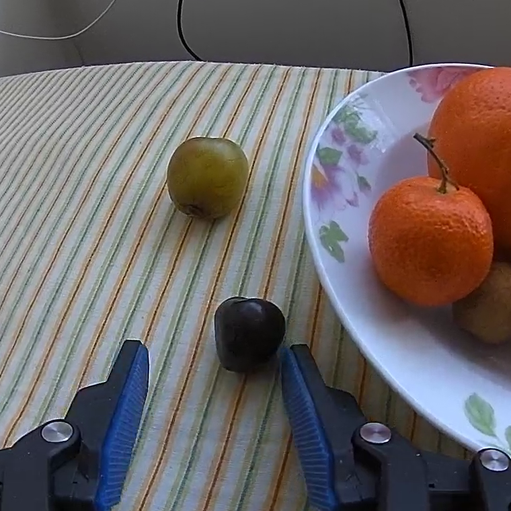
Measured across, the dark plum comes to 0.8 inches.
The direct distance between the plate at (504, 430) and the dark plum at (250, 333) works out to 3.0 inches.
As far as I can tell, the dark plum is 4.7 inches from the camera.
